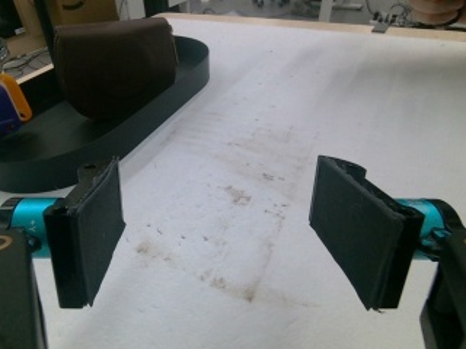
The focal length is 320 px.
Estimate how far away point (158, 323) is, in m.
0.159
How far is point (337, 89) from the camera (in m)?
0.340
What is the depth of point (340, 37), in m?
0.468
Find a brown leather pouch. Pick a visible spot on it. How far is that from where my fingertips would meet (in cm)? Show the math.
Where the fingertips would meet: at (216, 195), depth ≈ 11.4 cm
Brown leather pouch: at (115, 55), depth ≈ 27.6 cm
Forward = object depth − fingertip depth = 27.6 − 11.4 = 16.2 cm
Right of the fingertips ≈ -7.4 cm
Down from the fingertips ≈ -11.1 cm
Distance = √(forward² + right² + down²) = √(16.2² + (-7.4)² + (-11.1)²) = 21.0 cm
